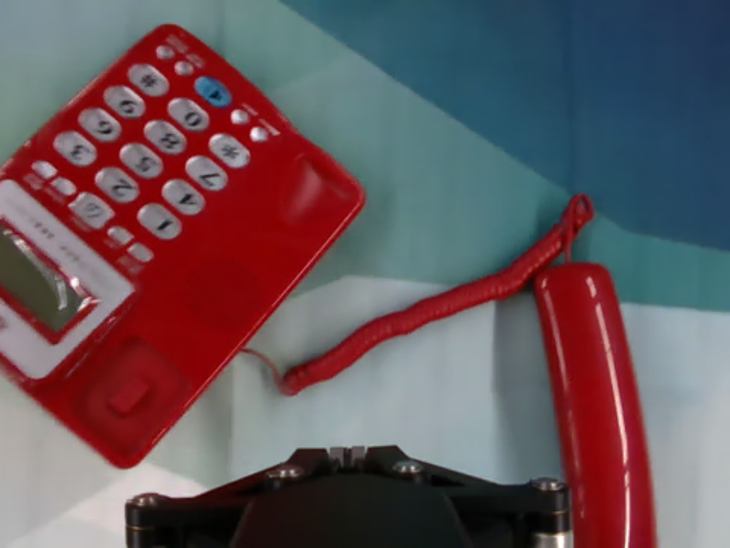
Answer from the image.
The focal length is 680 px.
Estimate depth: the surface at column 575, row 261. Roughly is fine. 423 mm
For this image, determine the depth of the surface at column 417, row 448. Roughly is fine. 414 mm
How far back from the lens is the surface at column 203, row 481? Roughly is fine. 408 mm
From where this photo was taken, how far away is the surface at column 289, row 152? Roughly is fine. 395 mm
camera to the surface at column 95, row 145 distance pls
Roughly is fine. 375 mm
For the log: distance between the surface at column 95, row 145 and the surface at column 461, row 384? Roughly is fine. 251 mm
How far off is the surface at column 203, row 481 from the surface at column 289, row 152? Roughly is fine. 201 mm
